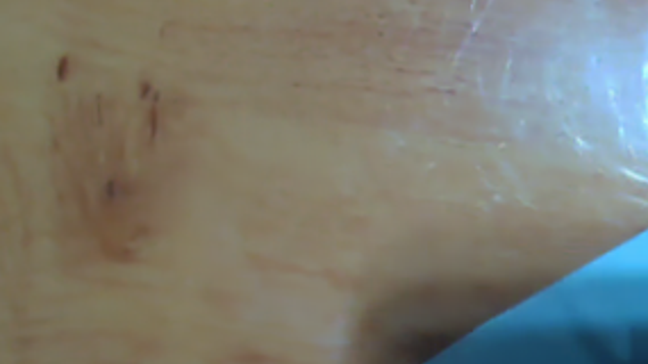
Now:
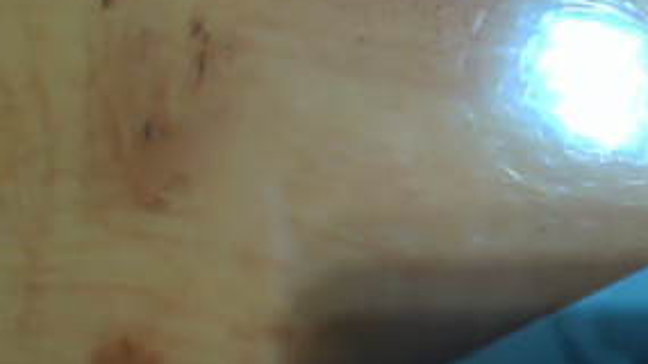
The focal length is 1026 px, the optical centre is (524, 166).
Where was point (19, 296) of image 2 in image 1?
[11, 350]
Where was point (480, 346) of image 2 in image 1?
[434, 354]
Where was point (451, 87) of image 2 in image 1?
[383, 119]
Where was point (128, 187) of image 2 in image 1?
[99, 241]
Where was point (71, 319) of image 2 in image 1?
out of view
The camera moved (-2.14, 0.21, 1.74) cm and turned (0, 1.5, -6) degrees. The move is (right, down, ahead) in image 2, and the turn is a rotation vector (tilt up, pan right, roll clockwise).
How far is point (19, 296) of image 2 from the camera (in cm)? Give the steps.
Match in image 1: (11, 350)
Lens distortion: small
Without the rotation = (11, 350) rotated by (0, -1.5, 6) degrees = (-40, 296)
Shift in x = -40 − 19 = -59 px
Pixels from centre = -40 − 524 = -564 px
Depth = (focal length × move right − pixels from centre × move ahead) / shift = (1026 × (-2.14) − (-564) × 1.74) / (-59) = (-2195.64 − (-981.36)) / (-59) = -1214.28 / (-59) = 20.6 cm
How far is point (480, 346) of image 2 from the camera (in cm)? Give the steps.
Match in image 1: (434, 354)
Lens distortion: small
Without the rotation = (434, 354) rotated by (0, -1.5, 6) degrees = (388, 343)
Shift in x = 388 − 480 = -92 px
Pixels from centre = 388 − 524 = -136 px
Depth = (focal length × move right − pixels from centre × move ahead) / shift = (1026 × (-2.14) − (-136) × 1.74) / (-92) = (-2195.64 − (-236.64)) / (-92) = -1959 / (-92) = 21.3 cm
